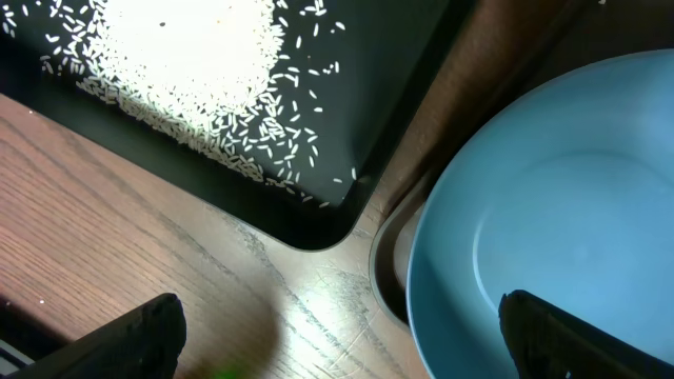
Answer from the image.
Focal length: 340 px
(1) The point at (210, 315) closer than the point at (463, 353)?
Solution: no
(2) The point at (616, 68) closer than the point at (207, 275)?
Solution: yes
(3) The point at (33, 77) closer than the point at (571, 112)?
Solution: no
(4) depth from camera for the point at (643, 116)
Use inches. Round it.
Solution: 7 inches
(5) how far is it the point at (643, 116) to the point at (207, 275)
Use inches. Round it.
Solution: 10 inches
(6) What is the distance between the point at (210, 315) and the point at (33, 77), measured point to point (inches)? Round it.
Solution: 7 inches
